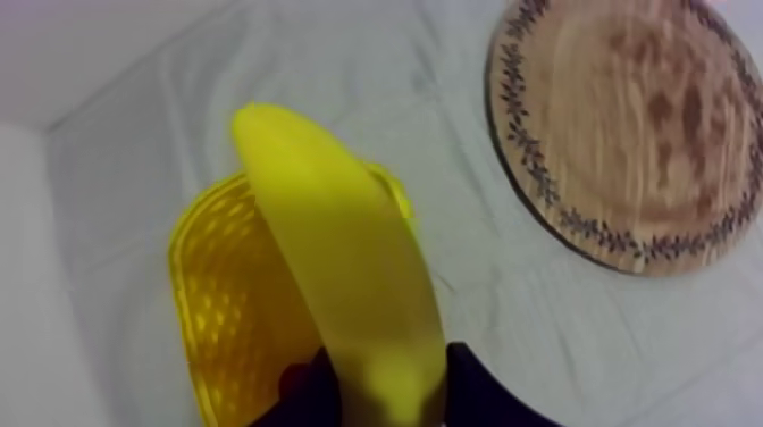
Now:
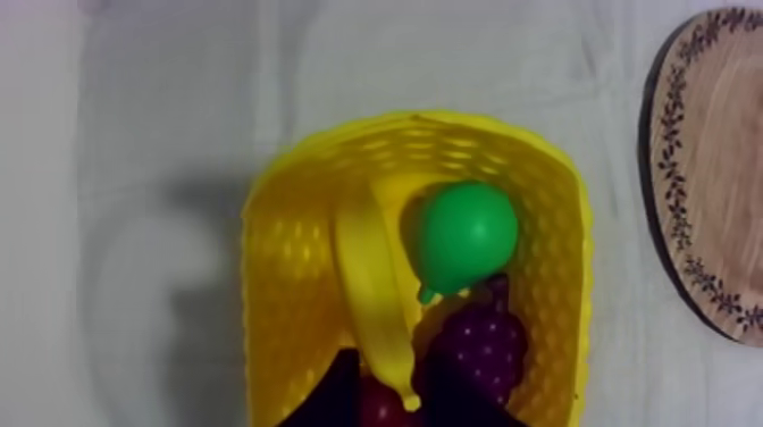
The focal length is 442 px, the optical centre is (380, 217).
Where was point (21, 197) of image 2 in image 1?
[22, 293]
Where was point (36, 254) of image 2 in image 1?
[43, 335]
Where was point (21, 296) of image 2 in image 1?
[37, 369]
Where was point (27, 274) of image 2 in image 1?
[39, 351]
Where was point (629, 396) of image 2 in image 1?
[544, 348]
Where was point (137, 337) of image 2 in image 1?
[135, 385]
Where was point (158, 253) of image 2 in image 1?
[135, 314]
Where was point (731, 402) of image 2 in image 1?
[662, 332]
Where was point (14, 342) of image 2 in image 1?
[38, 405]
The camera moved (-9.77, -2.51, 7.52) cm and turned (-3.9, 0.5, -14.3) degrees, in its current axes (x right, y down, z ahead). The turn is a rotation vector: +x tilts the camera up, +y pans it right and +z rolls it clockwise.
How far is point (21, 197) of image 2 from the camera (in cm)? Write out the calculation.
In image 1: (22, 293)
Lens distortion: too large to triangulate
Estimated depth ≈ 30.6 cm
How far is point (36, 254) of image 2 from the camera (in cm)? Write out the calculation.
In image 1: (43, 335)
Lens distortion: too large to triangulate
Estimated depth ≈ 32.1 cm
